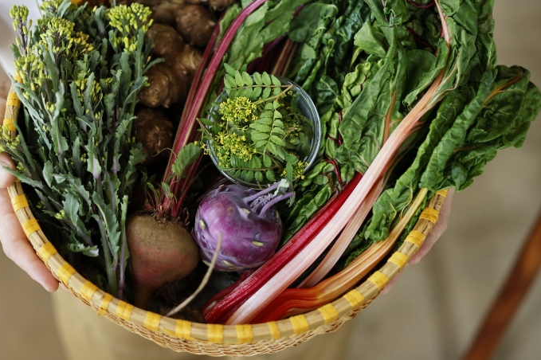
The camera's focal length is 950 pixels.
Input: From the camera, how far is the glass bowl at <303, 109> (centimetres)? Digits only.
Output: 79.4
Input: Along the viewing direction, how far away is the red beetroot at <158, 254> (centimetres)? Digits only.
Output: 73.1
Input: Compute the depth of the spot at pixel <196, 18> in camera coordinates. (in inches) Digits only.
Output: 32.8
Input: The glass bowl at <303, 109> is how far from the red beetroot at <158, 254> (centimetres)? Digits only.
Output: 17.3
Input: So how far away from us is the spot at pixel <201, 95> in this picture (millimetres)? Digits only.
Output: 802
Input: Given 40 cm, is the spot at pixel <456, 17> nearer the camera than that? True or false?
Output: False.
